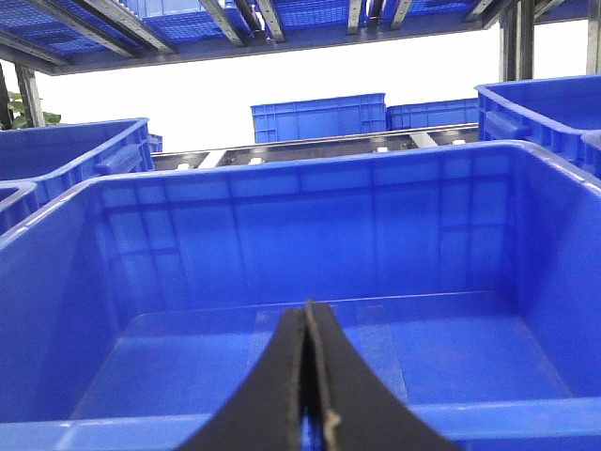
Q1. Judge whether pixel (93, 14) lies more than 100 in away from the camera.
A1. no

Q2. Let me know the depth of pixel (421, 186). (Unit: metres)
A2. 0.444

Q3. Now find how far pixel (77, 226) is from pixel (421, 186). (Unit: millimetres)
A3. 321

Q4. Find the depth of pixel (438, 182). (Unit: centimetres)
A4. 44.2

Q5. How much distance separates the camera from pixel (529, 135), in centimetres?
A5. 54.1

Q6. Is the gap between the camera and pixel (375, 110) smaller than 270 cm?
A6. yes

